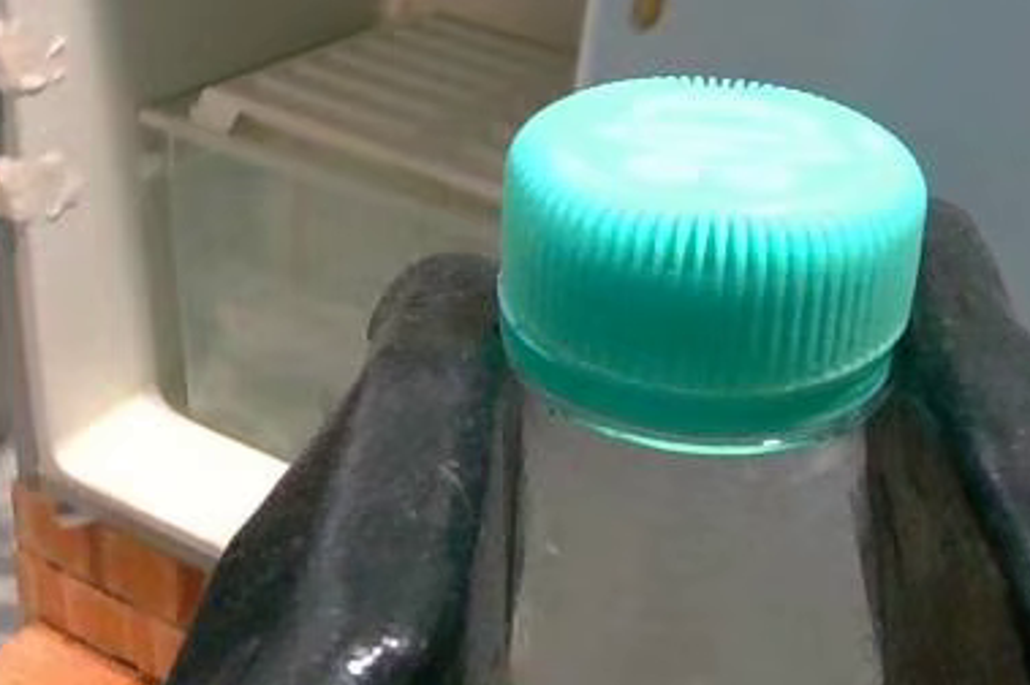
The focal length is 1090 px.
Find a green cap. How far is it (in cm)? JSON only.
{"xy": [710, 237], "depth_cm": 6.5}
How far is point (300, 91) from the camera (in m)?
0.674
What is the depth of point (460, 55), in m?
0.776
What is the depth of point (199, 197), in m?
0.678
